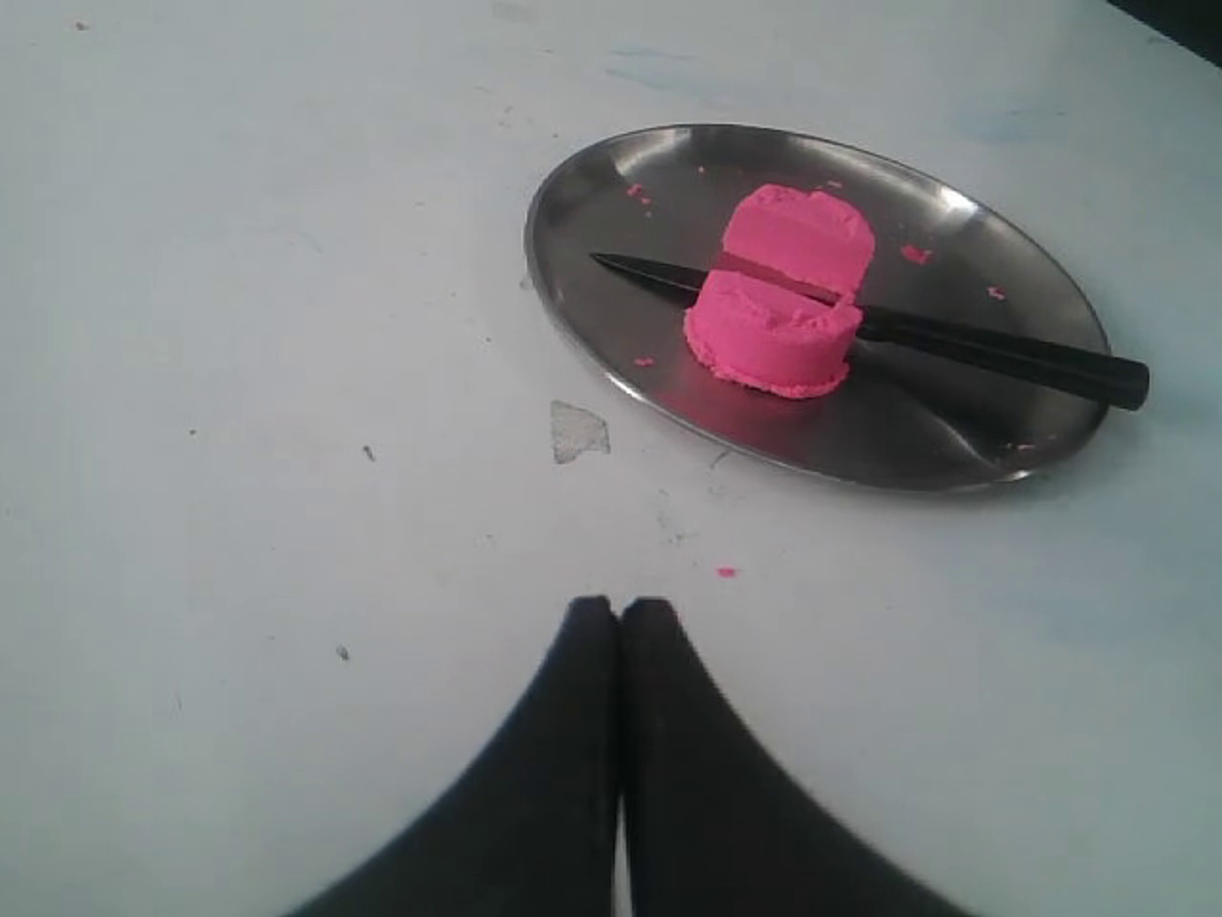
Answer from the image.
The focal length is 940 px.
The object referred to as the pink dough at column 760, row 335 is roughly 0.06m long.
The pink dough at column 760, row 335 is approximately 0.04m in width.
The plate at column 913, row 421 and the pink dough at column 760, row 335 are 0.07m apart.
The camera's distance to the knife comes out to 0.36m.
